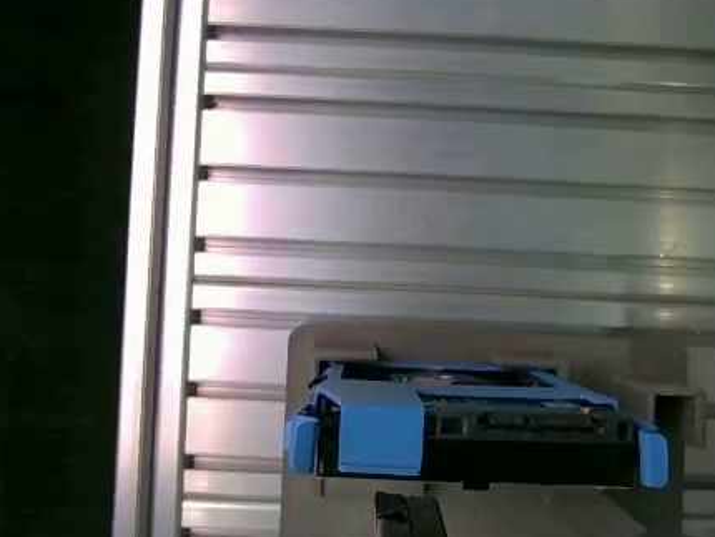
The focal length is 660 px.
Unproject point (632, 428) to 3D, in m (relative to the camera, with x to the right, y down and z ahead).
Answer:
(0.088, 0.051, 0.208)

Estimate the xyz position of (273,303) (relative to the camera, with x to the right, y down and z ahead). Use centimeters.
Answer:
(-4.6, 1.9, 36.5)

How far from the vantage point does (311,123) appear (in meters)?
0.367

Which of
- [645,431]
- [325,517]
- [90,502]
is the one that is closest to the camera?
[645,431]

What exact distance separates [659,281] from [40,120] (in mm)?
1136

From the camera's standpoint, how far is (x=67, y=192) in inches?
46.37

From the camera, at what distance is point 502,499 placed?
0.354 m

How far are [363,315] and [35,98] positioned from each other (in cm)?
105.8

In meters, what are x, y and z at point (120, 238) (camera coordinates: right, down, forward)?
(-0.420, -0.053, 1.171)

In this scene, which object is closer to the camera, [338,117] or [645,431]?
[645,431]

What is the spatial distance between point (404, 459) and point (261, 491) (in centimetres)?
18.3

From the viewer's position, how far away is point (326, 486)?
345mm

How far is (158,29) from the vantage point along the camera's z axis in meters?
0.366

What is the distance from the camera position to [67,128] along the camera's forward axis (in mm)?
1180

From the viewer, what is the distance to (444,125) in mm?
366

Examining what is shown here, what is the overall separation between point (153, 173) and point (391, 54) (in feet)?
0.487

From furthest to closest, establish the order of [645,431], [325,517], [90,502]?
1. [90,502]
2. [325,517]
3. [645,431]

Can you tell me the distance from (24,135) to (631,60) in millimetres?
1118

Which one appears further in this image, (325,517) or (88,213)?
(88,213)

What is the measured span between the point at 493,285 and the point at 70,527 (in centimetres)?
108.5

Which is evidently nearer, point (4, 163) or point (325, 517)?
point (325, 517)

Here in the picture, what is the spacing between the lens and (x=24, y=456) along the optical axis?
1.169 metres

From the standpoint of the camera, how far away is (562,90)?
366 millimetres
